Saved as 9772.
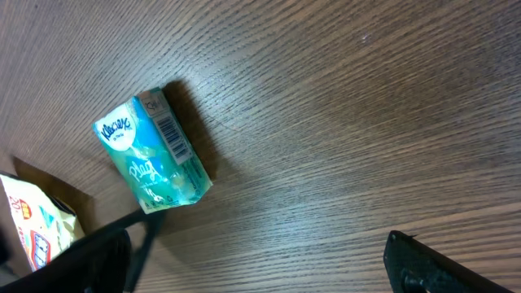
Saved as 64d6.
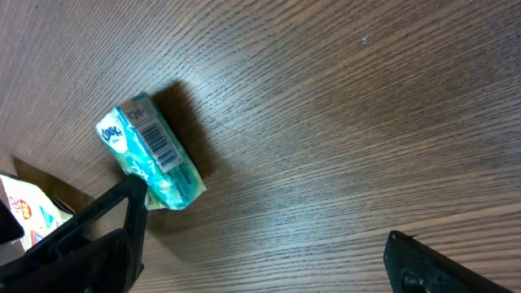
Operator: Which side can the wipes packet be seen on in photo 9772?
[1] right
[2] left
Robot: [2] left
